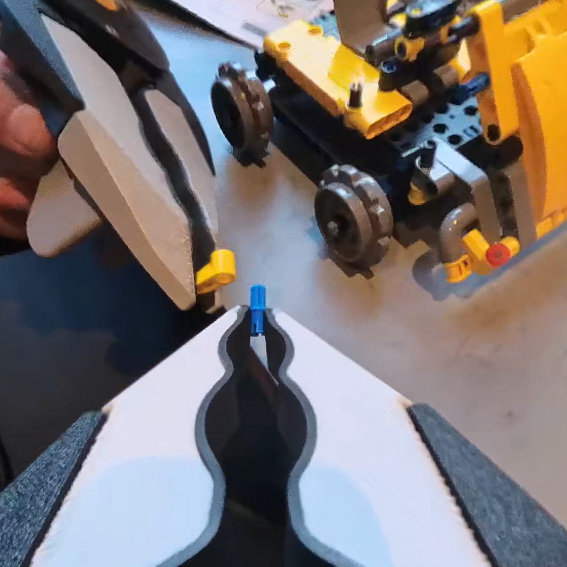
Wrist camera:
**How far away does the surface at [96, 515] sit from the point where this was shot? Measure in cm.**
6.8

**Estimate, in the real 3D scene, the distance from the surface at [466, 181] to the surface at [73, 435]. Measure in cm.**
15.3

**Is the distance from the camera to the surface at [194, 402] greater than the distance to the surface at [533, 212]? (yes/no)**
no

**Is the distance from the camera to the surface at [466, 181] smaller than the distance from the camera to the surface at [397, 452]? (yes/no)**
no

